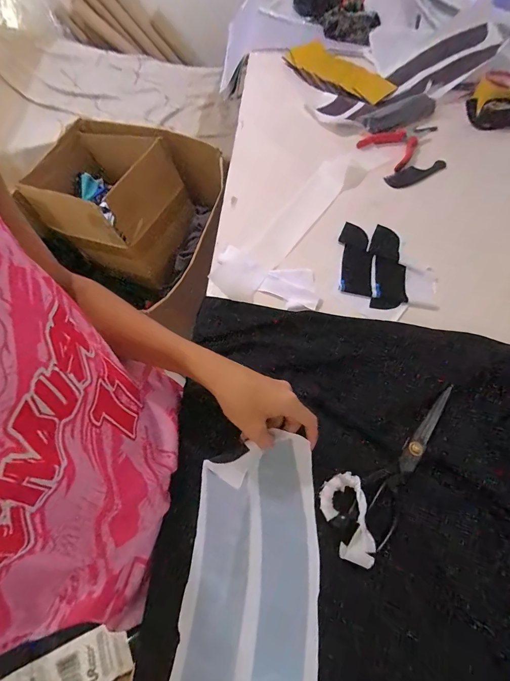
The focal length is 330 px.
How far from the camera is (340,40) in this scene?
927mm

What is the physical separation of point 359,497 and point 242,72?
3.804 ft

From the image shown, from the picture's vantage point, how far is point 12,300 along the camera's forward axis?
0.651ft

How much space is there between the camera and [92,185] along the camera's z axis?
106.5 cm

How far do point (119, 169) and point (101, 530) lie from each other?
1.10 m

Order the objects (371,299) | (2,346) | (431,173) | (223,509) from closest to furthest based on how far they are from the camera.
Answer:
(2,346) → (223,509) → (371,299) → (431,173)

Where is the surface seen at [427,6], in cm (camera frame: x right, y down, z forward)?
(55.1, -106.7, 105.0)

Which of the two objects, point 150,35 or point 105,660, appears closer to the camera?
point 105,660

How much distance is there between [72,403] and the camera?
241mm

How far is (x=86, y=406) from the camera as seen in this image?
25.7 cm

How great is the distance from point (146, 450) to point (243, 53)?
44.64 inches

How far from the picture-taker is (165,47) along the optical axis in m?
1.71

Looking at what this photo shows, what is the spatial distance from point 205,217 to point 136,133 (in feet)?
1.07

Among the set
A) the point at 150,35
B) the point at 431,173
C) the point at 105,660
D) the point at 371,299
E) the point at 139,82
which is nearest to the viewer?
the point at 371,299

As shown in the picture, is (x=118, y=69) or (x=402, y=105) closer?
(x=402, y=105)

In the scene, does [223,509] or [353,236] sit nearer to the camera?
[223,509]

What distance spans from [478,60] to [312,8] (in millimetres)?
525

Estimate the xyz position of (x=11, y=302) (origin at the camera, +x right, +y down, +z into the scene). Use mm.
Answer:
(-146, -23, 197)

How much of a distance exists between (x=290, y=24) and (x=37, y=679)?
210.7 cm

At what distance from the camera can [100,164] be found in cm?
106.0

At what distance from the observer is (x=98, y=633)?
97.1cm

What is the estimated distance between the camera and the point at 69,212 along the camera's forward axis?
2.776 feet

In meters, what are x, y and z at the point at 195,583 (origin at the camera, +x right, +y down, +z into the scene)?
(-0.062, 0.251, 0.339)
